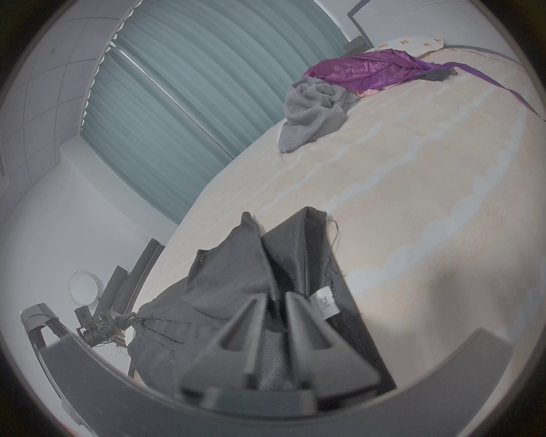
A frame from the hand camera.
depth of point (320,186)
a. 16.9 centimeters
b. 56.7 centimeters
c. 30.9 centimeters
a. 16.9 centimeters
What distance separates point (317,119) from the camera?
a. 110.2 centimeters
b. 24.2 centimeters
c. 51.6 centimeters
b. 24.2 centimeters
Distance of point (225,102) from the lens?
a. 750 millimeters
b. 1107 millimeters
b. 1107 millimeters
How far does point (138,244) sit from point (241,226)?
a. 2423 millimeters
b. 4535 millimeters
a. 2423 millimeters
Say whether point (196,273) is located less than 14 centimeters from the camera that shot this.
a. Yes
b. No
b. No
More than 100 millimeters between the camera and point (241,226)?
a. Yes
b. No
a. Yes
